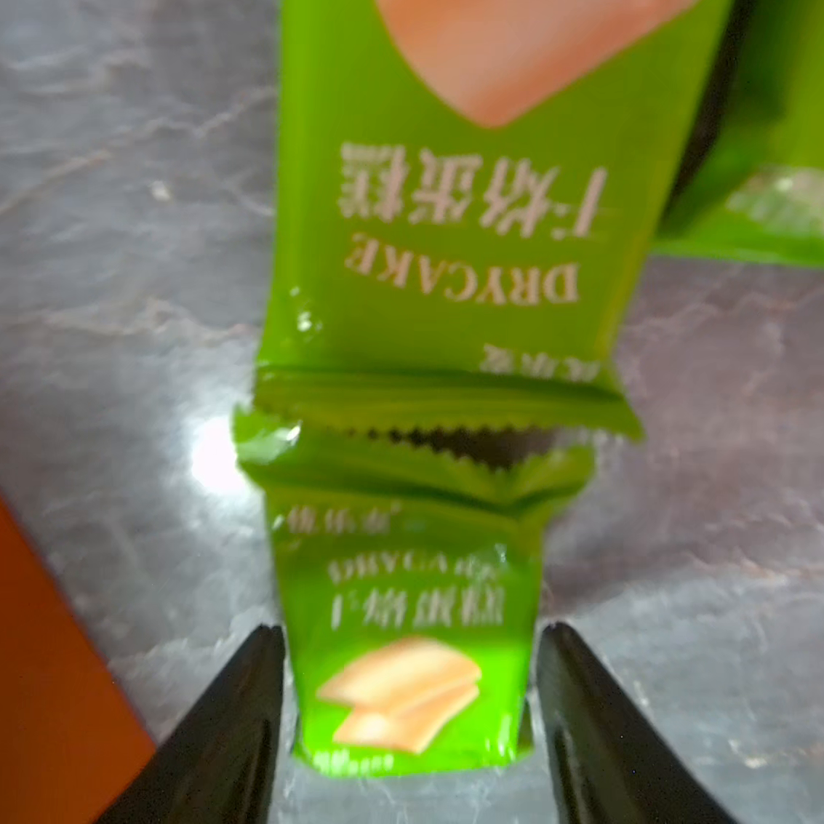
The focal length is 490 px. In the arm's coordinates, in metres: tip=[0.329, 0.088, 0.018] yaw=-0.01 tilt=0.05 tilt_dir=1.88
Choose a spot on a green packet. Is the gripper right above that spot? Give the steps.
Green packet: at (494, 83)
Where the gripper would land: (408, 657)
Offset right in the picture ≈ 0.009 m
Offset up in the picture ≈ 0.090 m
Picture right, in the arm's axes = (cos(yaw), sin(yaw)) = (cos(-0.01), sin(-0.01)) = (1.000, -0.010)
Picture up, in the arm's axes = (-sin(yaw), cos(yaw)) = (0.010, 1.000)
Move = offset right × picture right + offset up × picture up = 0.009 × (1.000, -0.010) + 0.090 × (0.010, 1.000) = (0.010, 0.090) m
New position = tip + move = (0.329, 0.088) + (0.010, 0.090) = (0.339, 0.178) m
Distance to move = √(0.010² + 0.090²) = 0.091 m
Lined up (within 0.02 m)? 0.091 ≥ 0.02, so no
